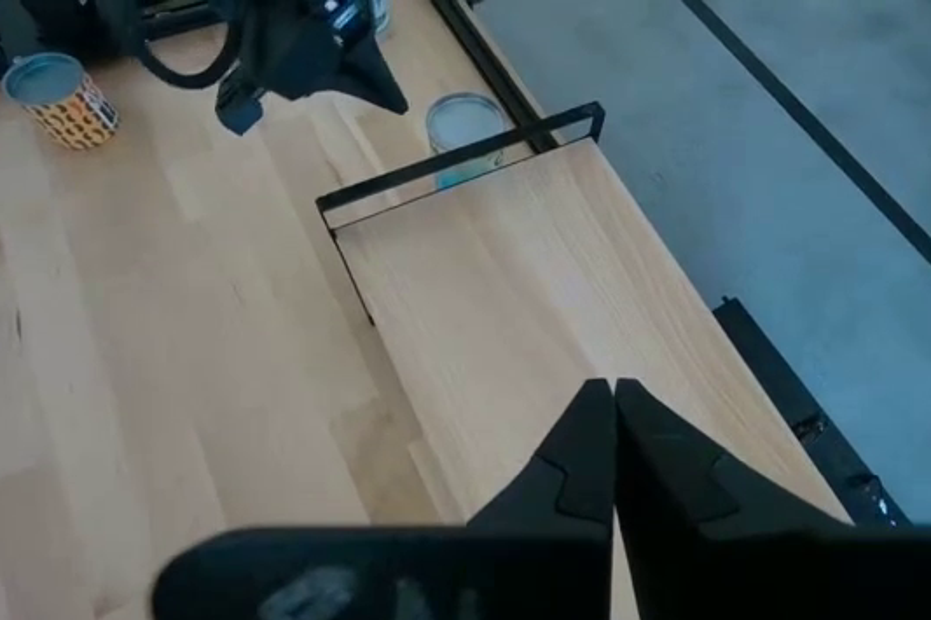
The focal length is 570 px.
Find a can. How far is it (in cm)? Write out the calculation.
Position in the image: (48, 81)
Edge pixels: (38, 125), (86, 74)
Size in pixels = √((86 - 38)² + (125 - 74)²) = 70 px
Real size ≈ 6.4 cm
Distance = focal length · real size / size in pixels = 570 · 6.4 / 70 = 52.1 cm
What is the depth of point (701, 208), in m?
1.62
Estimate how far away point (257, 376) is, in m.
0.47
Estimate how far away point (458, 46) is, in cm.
64.9
